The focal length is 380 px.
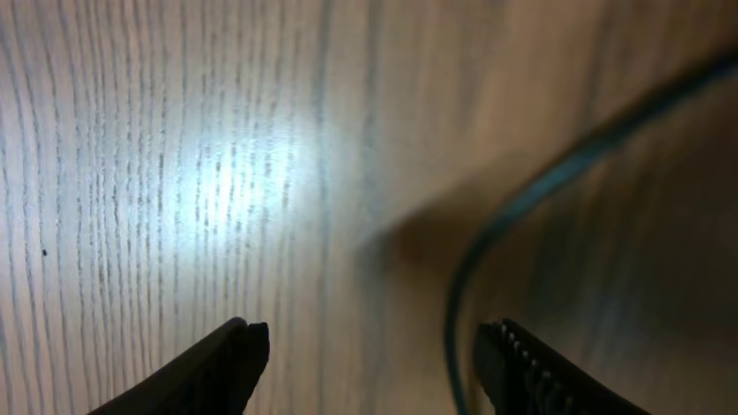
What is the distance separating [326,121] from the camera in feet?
0.42

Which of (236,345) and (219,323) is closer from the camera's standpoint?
(236,345)

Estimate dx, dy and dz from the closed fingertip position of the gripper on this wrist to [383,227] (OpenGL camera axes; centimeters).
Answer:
(0.5, 2.7, -3.8)

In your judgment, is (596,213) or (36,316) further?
(36,316)

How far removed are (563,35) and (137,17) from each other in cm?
14.2

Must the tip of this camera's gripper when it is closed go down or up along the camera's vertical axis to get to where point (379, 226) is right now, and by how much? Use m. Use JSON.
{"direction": "up", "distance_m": 0.027}

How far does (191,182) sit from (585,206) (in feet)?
0.46

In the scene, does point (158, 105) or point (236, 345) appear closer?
point (236, 345)

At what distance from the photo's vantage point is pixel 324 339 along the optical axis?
0.481 ft

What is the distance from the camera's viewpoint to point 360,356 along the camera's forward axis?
0.15m

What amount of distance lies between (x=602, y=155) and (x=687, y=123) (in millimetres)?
25

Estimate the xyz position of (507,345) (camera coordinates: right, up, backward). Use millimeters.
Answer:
(31, -31, -85)

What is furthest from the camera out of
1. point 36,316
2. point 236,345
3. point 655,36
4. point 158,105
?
point 36,316

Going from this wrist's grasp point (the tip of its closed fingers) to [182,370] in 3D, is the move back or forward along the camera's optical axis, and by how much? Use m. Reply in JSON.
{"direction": "back", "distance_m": 0.029}

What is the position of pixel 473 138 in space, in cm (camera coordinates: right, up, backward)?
(3.3, 2.3, -12.3)

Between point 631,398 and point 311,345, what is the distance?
119 millimetres

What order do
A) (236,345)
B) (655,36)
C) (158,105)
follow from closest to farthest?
(236,345), (655,36), (158,105)

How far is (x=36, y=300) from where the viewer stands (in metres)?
0.16

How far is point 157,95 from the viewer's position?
136 mm

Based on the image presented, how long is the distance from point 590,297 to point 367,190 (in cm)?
8.5

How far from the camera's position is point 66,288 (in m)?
0.16

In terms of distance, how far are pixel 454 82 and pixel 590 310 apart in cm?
9.1

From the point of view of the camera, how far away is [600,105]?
0.377 feet

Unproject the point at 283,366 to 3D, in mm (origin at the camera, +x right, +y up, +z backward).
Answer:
(-36, -64, -152)

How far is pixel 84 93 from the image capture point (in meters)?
0.14

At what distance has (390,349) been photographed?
14.3 centimetres

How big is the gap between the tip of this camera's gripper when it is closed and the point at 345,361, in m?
0.06
